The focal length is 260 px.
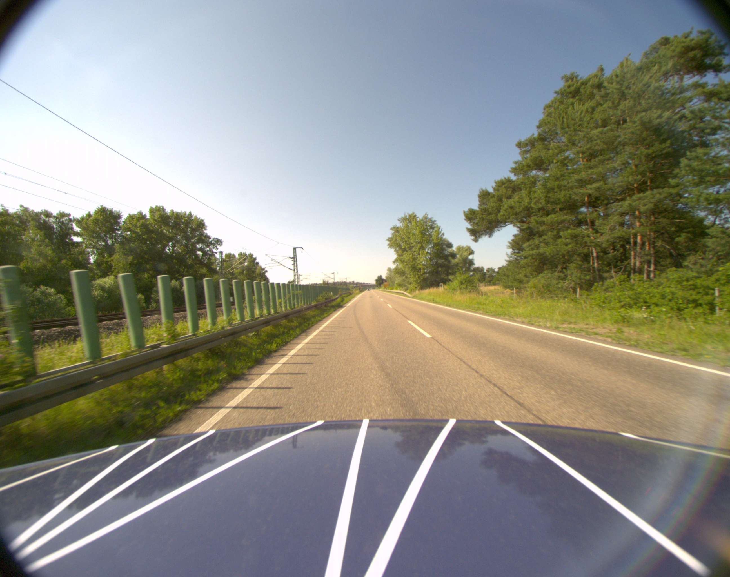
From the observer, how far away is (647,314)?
883 centimetres

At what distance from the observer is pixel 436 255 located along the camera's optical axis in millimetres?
63016

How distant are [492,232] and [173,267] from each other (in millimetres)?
65384

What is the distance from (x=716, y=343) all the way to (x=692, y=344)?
0.36m

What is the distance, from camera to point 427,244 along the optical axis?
62.3 metres

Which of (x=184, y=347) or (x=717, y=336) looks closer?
(x=184, y=347)

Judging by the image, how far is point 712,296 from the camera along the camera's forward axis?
7505 mm

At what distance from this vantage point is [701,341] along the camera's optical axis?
6.25m

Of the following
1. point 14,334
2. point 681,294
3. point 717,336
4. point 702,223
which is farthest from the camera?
point 702,223

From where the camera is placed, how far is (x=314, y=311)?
16.6 m

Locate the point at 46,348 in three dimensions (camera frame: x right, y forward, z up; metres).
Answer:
(-13.91, 11.16, -2.46)

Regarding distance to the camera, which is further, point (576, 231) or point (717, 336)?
point (576, 231)

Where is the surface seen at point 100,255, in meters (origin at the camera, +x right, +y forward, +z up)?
(-56.13, 54.15, 7.48)

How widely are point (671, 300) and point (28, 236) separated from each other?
70508mm

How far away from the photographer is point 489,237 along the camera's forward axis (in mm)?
25540

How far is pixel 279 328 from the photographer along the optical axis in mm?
9945

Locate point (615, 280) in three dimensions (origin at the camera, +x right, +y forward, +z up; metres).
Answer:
(12.59, 12.97, 0.56)

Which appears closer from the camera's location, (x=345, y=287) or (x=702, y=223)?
(x=702, y=223)

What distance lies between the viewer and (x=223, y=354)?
621 centimetres

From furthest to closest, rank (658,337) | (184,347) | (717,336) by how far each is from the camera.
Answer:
1. (658,337)
2. (717,336)
3. (184,347)

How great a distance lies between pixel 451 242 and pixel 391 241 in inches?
650

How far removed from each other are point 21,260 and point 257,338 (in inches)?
2518

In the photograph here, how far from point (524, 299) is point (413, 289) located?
3726cm
